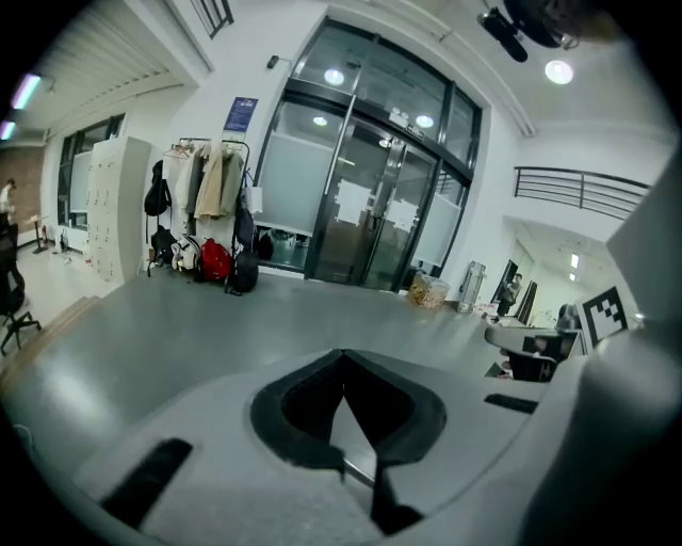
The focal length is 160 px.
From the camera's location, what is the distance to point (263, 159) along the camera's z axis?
1705 mm

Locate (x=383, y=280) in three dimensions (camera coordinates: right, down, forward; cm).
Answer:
(73.8, 8.6, 282.8)

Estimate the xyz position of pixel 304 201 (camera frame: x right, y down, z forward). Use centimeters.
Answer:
(-51.3, -103.0, 205.8)

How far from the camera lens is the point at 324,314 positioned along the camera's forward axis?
5.644ft

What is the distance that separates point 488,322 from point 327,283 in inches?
146.90

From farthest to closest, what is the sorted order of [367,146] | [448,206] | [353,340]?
[448,206] > [367,146] > [353,340]

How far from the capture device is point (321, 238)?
2279 mm

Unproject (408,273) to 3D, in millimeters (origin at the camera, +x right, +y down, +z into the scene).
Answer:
(1274, -51, 2941)

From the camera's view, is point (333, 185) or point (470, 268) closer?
point (333, 185)

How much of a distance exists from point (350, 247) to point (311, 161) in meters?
1.347

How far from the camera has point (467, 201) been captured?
8.292 ft

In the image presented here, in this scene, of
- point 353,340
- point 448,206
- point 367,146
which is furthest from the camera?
point 448,206

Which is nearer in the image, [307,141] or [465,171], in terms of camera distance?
[307,141]

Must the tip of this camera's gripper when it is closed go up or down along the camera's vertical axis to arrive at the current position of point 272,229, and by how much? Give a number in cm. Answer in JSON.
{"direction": "up", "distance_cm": 70.5}

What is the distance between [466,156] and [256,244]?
4217mm

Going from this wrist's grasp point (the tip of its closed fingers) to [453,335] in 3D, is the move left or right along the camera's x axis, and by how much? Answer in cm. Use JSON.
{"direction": "right", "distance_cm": 161.0}

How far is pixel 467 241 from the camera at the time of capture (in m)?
2.598

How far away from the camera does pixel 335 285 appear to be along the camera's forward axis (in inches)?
99.24

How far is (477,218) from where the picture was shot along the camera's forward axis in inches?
96.98

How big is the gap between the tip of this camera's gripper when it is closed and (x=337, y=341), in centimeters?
137.8

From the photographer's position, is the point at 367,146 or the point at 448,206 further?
the point at 448,206

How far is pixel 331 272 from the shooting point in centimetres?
253.1

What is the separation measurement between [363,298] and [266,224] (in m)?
1.749

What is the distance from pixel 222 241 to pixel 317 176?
4.829 ft

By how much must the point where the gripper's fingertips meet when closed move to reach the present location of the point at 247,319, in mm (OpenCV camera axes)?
(-837, 328, 1172)

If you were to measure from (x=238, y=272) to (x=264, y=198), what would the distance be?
107.7cm

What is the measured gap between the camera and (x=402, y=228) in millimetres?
2519
